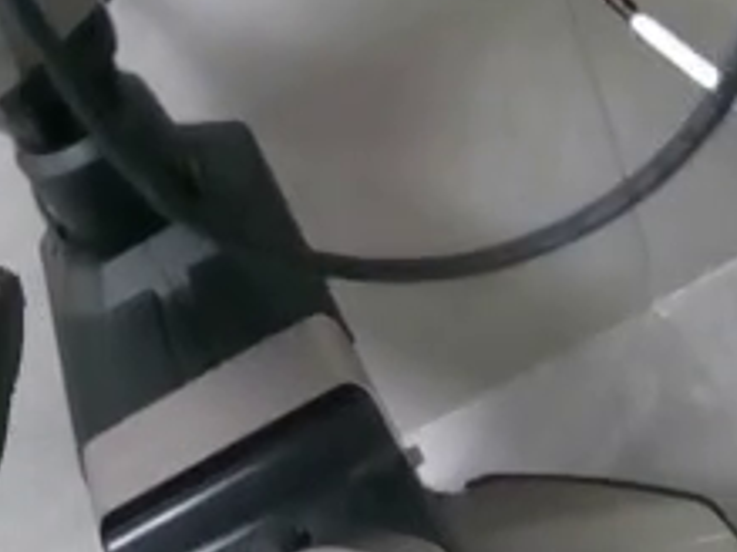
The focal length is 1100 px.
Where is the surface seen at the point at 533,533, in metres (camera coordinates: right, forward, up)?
(0.110, 0.728, -0.172)

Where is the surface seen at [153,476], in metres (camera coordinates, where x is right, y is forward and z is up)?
(-0.107, 0.541, -0.100)

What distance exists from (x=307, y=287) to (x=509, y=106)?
0.406 m

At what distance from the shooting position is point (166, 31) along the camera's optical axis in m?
0.816

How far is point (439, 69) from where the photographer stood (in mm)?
897

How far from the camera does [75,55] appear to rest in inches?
21.37

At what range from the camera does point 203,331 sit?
0.590 metres

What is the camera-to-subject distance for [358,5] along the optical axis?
84.7 centimetres

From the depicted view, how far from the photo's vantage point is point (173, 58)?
32.62 inches

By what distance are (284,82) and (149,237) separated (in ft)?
0.861

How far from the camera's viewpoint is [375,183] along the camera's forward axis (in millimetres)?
937

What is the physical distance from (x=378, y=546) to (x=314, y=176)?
47.2cm

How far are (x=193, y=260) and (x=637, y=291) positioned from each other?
22.25 inches

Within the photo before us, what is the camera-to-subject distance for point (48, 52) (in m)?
0.519

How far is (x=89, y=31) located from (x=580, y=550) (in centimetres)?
44.2

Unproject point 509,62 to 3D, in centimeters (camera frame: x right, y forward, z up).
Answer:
(11.5, 91.1, 17.5)

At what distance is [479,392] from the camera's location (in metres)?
1.111
